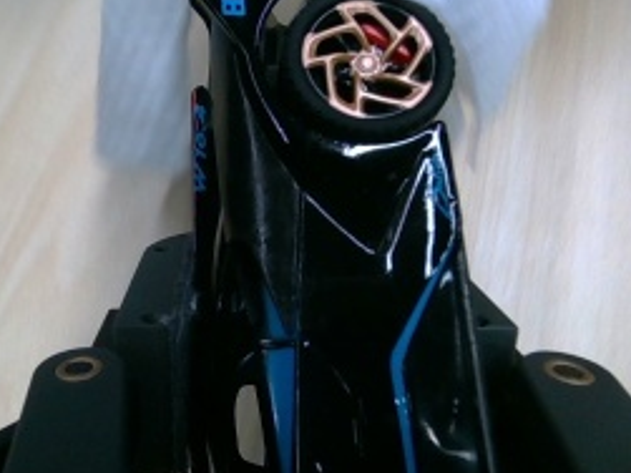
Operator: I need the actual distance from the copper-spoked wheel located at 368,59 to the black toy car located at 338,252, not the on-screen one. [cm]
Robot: Approximately 2.6 cm.
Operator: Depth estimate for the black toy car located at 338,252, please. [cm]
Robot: Approximately 7.3 cm.
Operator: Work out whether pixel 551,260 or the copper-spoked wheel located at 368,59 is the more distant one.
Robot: Pixel 551,260.
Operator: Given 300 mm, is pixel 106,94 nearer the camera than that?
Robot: Yep.
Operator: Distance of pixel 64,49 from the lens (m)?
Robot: Approximately 0.168 m.
